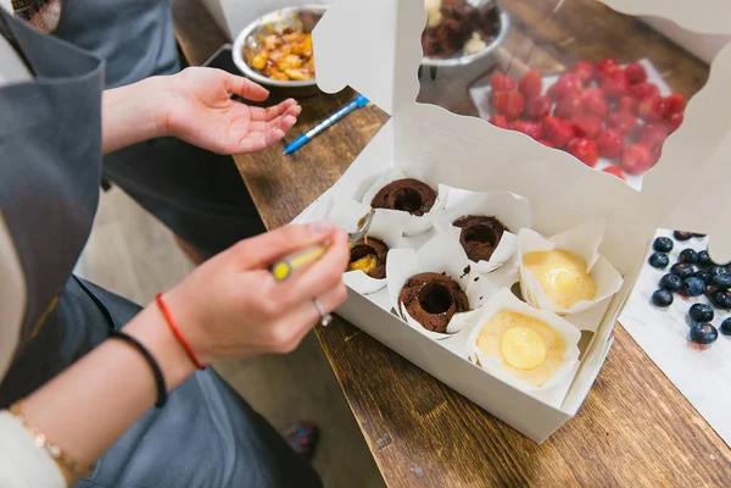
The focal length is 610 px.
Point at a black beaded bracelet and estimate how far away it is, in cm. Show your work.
Location: (149, 361)
Edge pixels: (116, 330), (166, 400)
Size in the image = √((166 - 116)² + (400 - 330)²) = 86 px
Physical size ≈ 5.8 cm
Distance from the camera = focal length · physical size / size in the image = 610 · 5.8 / 86 = 41.1 cm
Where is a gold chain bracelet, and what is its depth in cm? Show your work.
Location: (50, 445)
Edge pixels: (10, 408), (85, 475)
Size in the image = √((85 - 10)² + (475 - 408)²) = 101 px
Physical size ≈ 6.4 cm
Distance from the camera = focal length · physical size / size in the image = 610 · 6.4 / 101 = 38.7 cm
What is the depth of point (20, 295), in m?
0.370
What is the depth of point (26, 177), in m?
0.370
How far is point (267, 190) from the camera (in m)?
0.667
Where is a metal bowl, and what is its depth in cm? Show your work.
Location: (268, 27)
Edge pixels: (255, 81), (301, 6)
Size in the image = √((301 - 255)² + (81 - 6)²) = 88 px
Physical size ≈ 11.8 cm
Distance from the camera = focal length · physical size / size in the image = 610 · 11.8 / 88 = 81.8 cm
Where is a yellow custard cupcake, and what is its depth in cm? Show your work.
Location: (523, 345)
Edge pixels: (484, 326), (561, 365)
Size in the image = √((561 - 484)² + (365 - 326)²) = 86 px
Physical size ≈ 7.5 cm
Distance from the camera = focal length · physical size / size in the image = 610 · 7.5 / 86 = 53.2 cm
